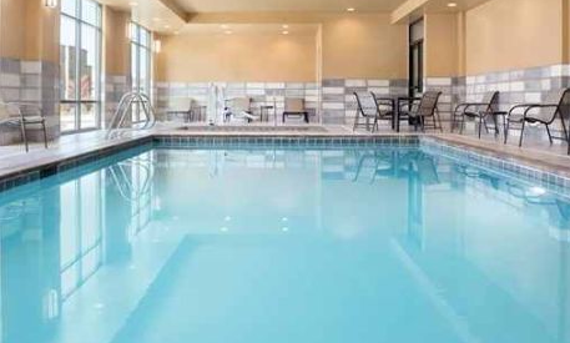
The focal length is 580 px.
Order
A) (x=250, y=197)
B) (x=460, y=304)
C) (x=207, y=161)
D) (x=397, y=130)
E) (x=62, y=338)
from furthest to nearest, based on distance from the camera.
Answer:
1. (x=397, y=130)
2. (x=207, y=161)
3. (x=250, y=197)
4. (x=460, y=304)
5. (x=62, y=338)

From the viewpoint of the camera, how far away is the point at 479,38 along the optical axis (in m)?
9.60

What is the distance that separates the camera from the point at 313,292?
7.17 ft

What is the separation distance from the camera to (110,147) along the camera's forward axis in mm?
6720

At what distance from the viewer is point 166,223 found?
3.34 meters

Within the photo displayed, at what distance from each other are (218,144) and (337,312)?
267 inches

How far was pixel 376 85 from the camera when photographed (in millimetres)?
11812

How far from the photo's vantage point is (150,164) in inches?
254

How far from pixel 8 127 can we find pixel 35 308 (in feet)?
18.9

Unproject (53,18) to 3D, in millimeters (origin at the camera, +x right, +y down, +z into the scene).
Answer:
(-3043, -2013, 7513)

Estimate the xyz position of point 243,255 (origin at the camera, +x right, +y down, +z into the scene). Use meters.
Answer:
(-0.19, 0.38, 2.69)

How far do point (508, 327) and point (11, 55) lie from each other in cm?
669

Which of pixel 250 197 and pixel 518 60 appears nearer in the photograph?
pixel 250 197

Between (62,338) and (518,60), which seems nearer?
(62,338)

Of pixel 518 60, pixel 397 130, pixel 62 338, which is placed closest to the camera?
pixel 62 338

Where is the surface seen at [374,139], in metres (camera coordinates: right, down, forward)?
(1.30, -0.48, 8.49)

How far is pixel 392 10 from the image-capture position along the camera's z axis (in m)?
11.4

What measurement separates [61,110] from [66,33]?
1228 millimetres

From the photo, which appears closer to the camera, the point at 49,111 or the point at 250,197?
the point at 250,197

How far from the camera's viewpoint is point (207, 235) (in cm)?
307

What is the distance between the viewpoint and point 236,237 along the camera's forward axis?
9.94 feet

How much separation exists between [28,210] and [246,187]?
1625 millimetres

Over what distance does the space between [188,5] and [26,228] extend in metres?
8.53
